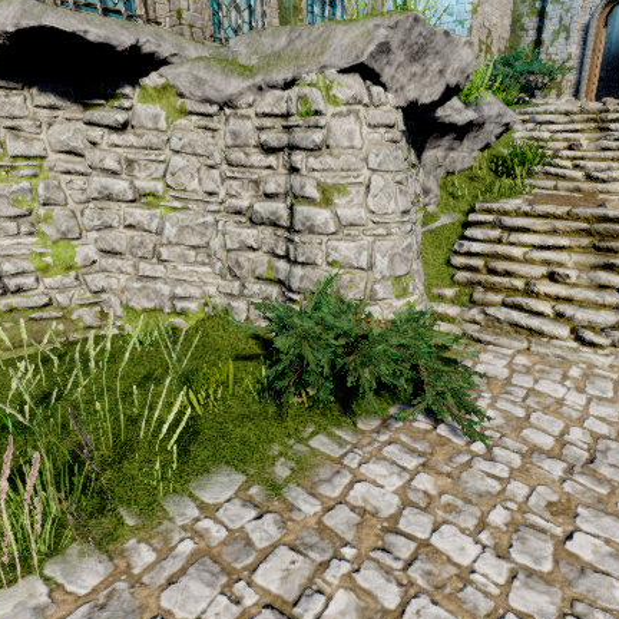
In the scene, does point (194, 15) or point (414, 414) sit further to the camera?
point (194, 15)

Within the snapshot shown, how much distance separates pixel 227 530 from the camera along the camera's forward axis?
135 inches

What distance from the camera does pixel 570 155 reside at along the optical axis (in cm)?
935

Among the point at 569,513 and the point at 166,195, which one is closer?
the point at 569,513

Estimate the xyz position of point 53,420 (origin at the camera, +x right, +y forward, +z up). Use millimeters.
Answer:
(-2579, 4897, -1135)

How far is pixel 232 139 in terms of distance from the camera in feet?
21.3

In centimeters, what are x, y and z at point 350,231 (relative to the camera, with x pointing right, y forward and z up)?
(52, 563, 96)

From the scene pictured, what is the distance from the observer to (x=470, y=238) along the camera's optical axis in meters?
7.89

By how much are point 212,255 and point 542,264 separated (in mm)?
5112

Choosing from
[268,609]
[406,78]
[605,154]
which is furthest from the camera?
[605,154]

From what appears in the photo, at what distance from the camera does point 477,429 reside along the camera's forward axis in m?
4.64

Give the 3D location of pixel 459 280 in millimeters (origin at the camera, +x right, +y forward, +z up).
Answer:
(2447, 7257, 475)

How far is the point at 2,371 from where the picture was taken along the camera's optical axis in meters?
6.04

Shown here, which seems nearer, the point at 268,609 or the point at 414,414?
the point at 268,609

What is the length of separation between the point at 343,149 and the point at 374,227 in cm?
101

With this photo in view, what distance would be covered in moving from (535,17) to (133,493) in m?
16.4

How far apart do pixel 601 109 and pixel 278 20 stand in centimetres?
778

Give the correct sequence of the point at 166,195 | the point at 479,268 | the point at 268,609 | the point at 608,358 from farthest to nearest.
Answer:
the point at 479,268, the point at 166,195, the point at 608,358, the point at 268,609

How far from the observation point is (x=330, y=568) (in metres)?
3.15

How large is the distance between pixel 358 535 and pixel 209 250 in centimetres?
469

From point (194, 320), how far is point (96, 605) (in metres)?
4.44

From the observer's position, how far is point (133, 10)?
8.67 meters

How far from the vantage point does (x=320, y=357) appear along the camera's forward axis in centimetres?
456
